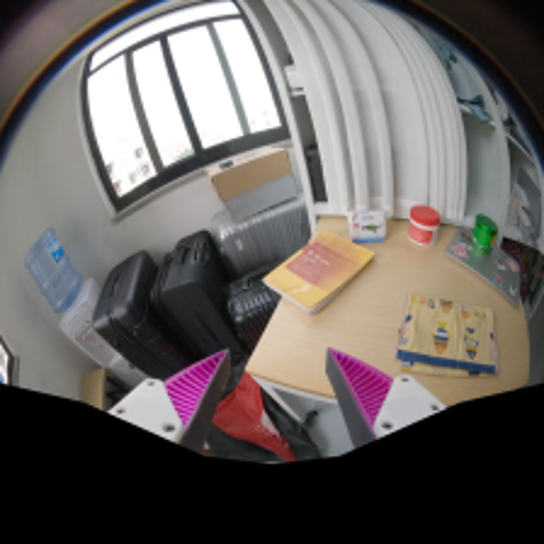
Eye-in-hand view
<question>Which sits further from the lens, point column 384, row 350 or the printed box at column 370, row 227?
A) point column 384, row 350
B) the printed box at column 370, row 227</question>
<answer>B) the printed box at column 370, row 227</answer>
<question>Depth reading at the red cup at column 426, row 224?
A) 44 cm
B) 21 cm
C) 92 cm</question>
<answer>A) 44 cm</answer>
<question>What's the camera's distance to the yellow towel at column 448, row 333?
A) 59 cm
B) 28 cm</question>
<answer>B) 28 cm</answer>
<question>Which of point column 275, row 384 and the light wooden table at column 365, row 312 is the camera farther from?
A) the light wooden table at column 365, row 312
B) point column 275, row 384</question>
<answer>A) the light wooden table at column 365, row 312</answer>
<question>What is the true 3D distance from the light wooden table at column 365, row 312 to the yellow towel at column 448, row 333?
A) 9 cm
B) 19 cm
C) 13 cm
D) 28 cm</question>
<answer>B) 19 cm</answer>
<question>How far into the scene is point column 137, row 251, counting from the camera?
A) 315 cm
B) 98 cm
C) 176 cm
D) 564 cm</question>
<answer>B) 98 cm</answer>
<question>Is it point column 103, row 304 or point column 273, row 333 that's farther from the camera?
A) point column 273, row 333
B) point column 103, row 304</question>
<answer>B) point column 103, row 304</answer>
